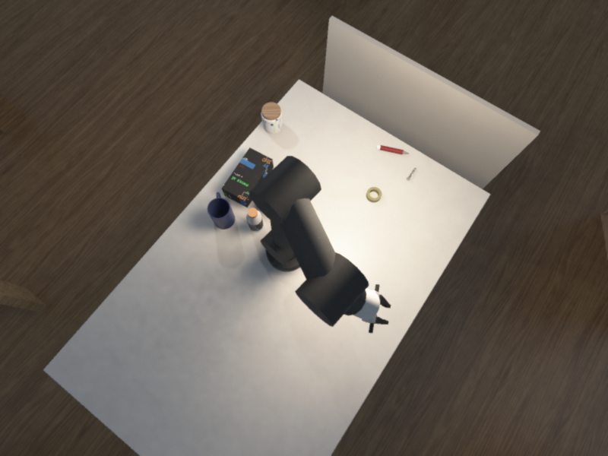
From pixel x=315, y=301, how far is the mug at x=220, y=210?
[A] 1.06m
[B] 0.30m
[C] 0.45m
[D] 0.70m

D

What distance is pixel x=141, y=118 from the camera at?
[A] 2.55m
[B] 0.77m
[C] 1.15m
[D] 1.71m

A

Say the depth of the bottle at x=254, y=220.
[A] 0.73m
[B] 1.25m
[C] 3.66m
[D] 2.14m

B

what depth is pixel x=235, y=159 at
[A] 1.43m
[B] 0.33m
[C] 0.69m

A

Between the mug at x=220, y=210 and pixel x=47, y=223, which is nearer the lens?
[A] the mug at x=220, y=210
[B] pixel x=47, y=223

A

